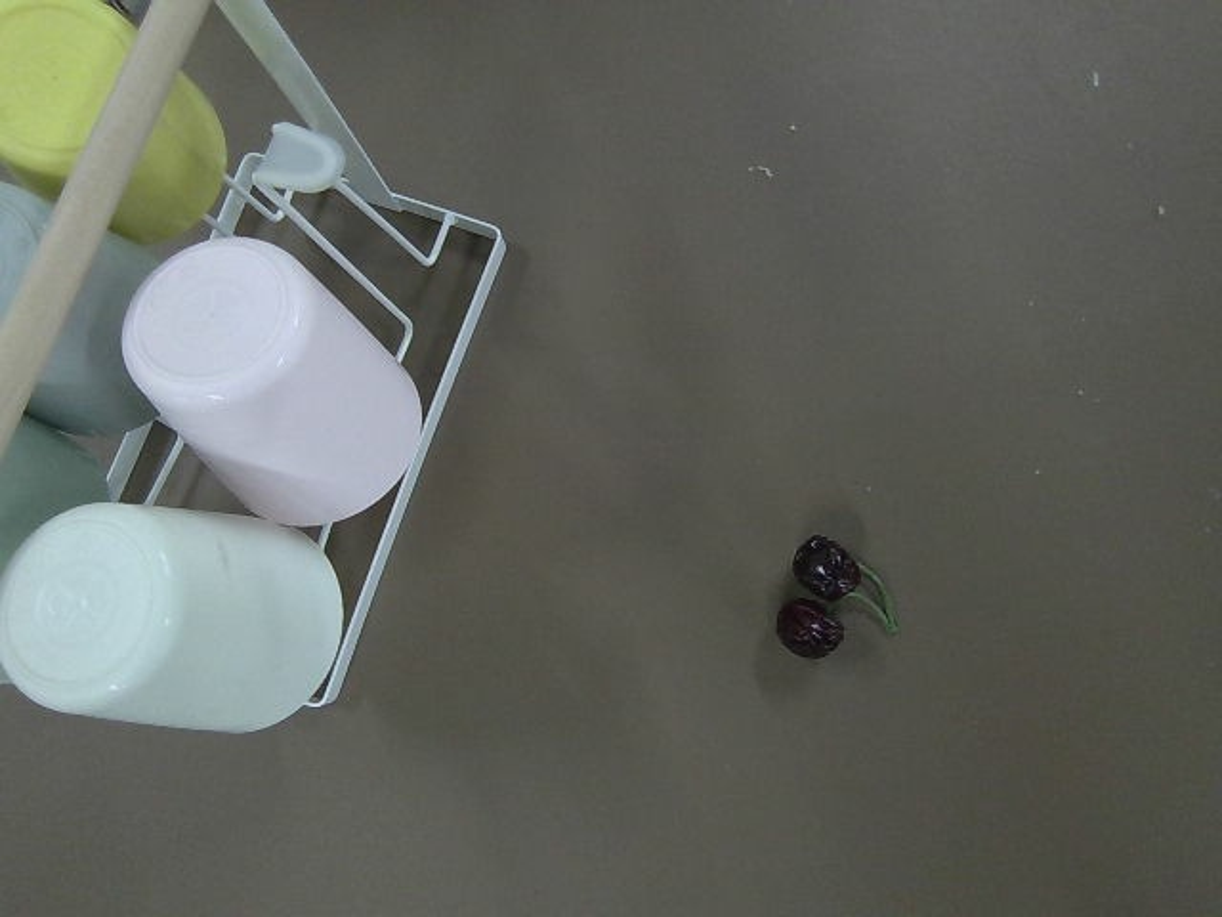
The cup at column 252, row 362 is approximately 6.1 cm in width.
